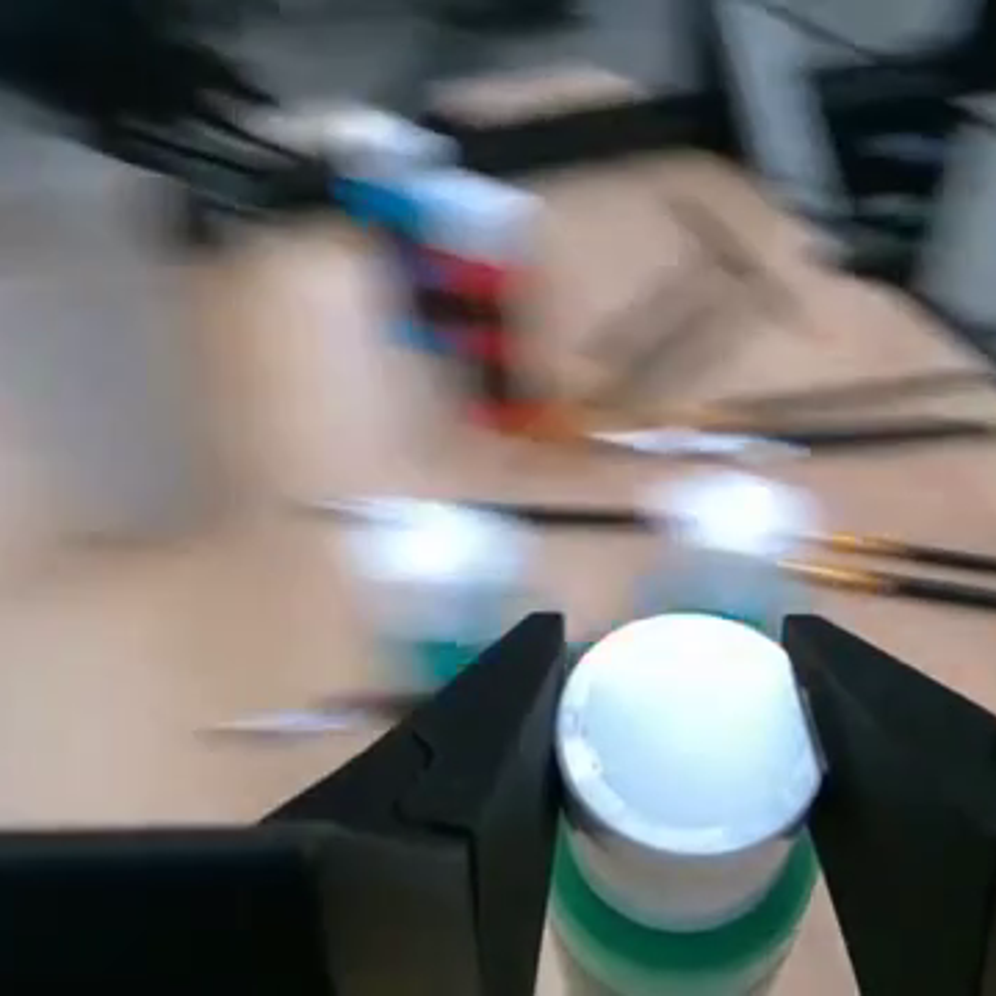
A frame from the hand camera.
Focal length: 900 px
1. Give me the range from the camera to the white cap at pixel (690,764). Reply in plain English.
The estimated depth of the white cap at pixel (690,764) from the camera is 8.3 centimeters.
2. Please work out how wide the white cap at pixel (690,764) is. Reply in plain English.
A grasp on the white cap at pixel (690,764) requires a jaw opening of about 2.4 centimeters.
